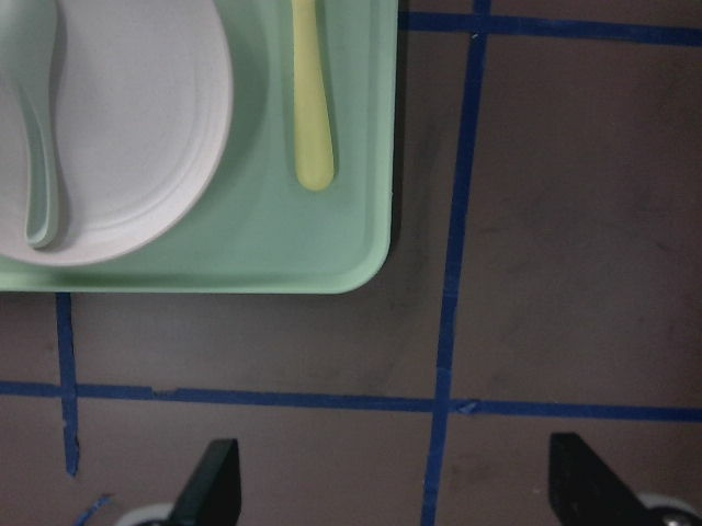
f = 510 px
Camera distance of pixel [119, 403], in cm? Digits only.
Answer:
33.5
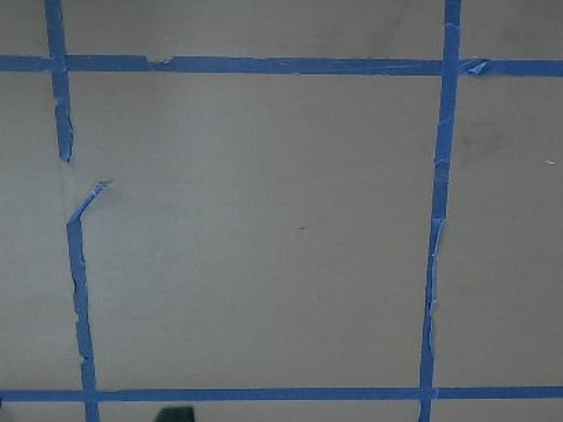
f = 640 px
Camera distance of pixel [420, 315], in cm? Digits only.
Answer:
45.2
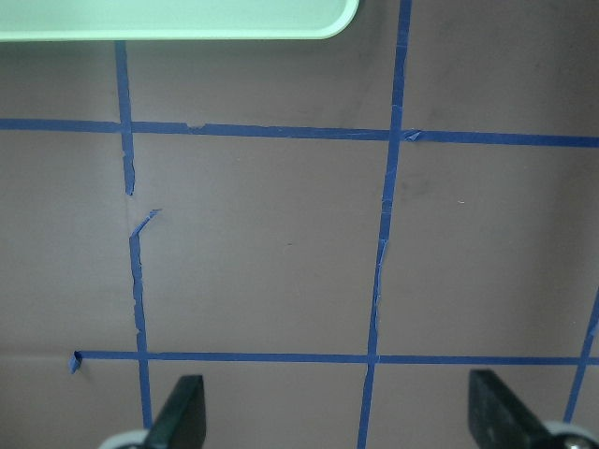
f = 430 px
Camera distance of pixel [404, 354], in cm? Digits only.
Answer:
47.3
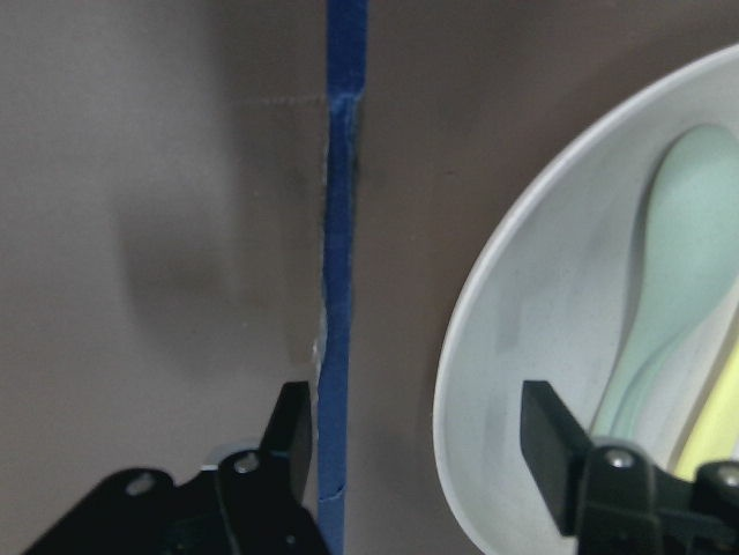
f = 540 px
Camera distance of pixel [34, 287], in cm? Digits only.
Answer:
13.9
